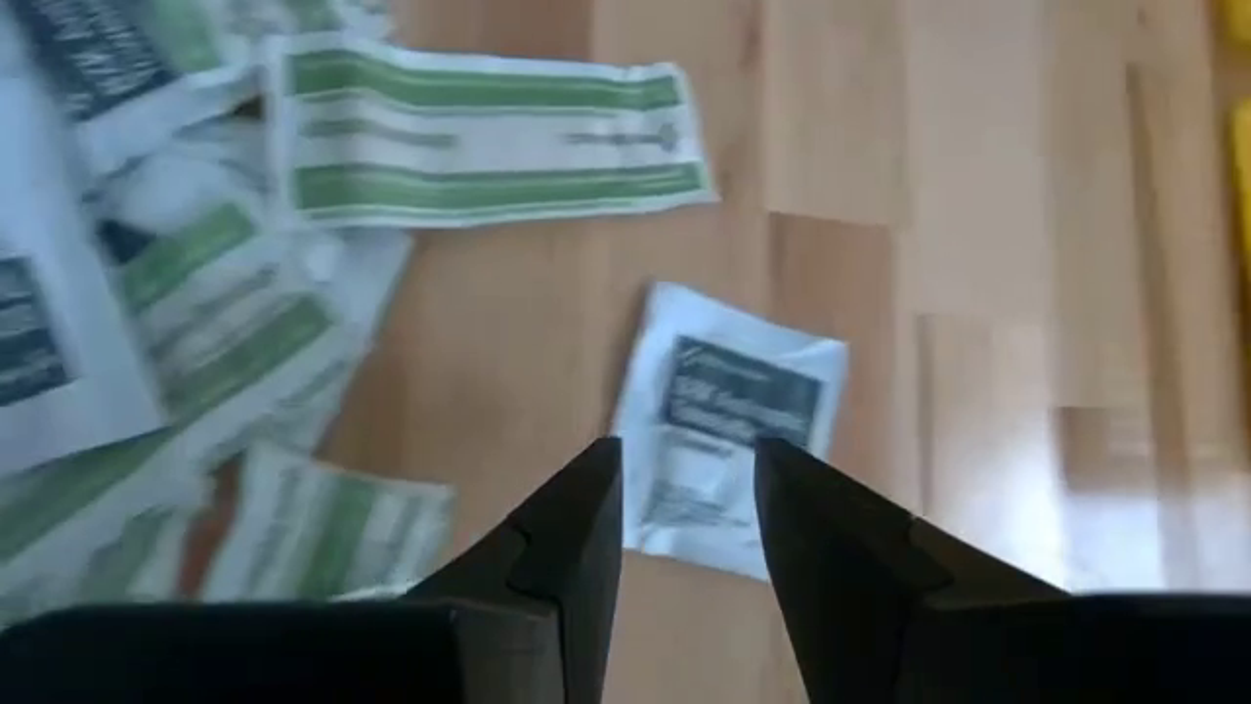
If the image is cropped to the columns between its right edge and the small white packet near x=735, y=378's center, is the green-white strip packet near x=427, y=139's center inside the crop?
Answer:
no
If the image were flipped vertically, which would be further left, the green-white strip packet near x=427, y=139 or the small white packet near x=735, y=378?
Answer:
the green-white strip packet
Sweeping a ruler's edge top-to-bottom across the picture, which object does it meet first, the small white packet near x=735, y=378 or the green-white strip packet near x=427, y=139?
Answer:
the green-white strip packet
